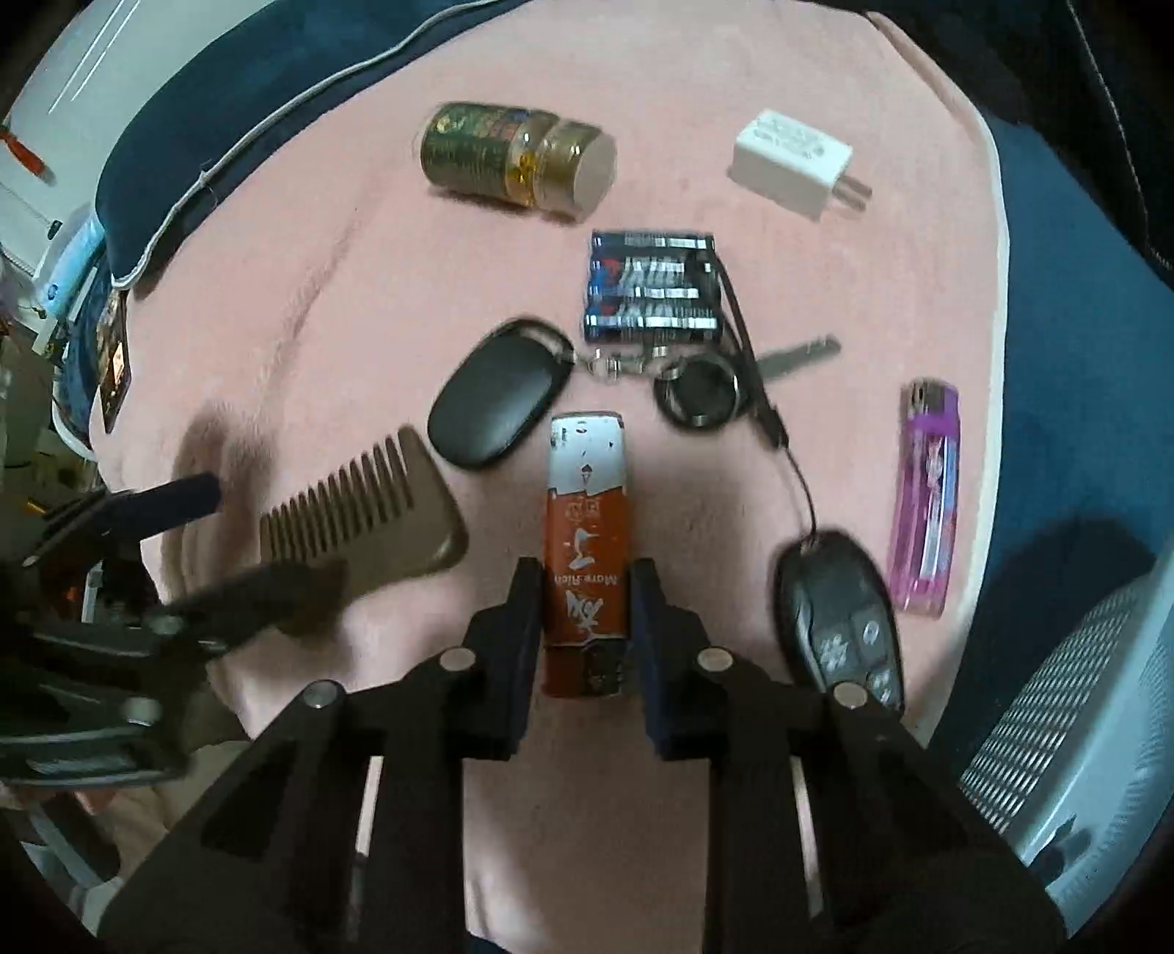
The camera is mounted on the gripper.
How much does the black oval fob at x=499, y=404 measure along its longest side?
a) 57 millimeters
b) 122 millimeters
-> a) 57 millimeters
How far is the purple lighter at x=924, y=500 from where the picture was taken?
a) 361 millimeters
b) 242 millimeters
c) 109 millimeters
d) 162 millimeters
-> c) 109 millimeters
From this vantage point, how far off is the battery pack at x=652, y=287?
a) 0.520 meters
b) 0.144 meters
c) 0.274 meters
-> b) 0.144 meters
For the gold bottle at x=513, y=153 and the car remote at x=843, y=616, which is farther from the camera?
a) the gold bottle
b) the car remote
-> a) the gold bottle
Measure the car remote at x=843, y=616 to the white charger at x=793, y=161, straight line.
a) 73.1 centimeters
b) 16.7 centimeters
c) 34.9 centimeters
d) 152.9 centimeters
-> b) 16.7 centimeters
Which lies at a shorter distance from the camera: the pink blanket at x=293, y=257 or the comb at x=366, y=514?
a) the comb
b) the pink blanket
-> a) the comb
